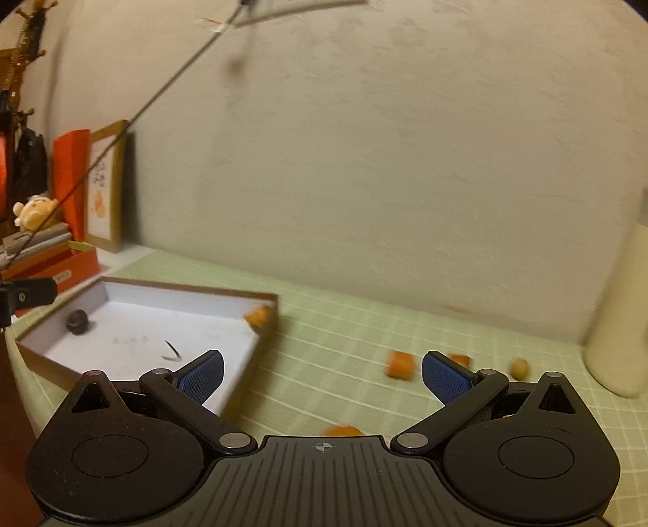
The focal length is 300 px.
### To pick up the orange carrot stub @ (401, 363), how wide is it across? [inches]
about 1.2 inches

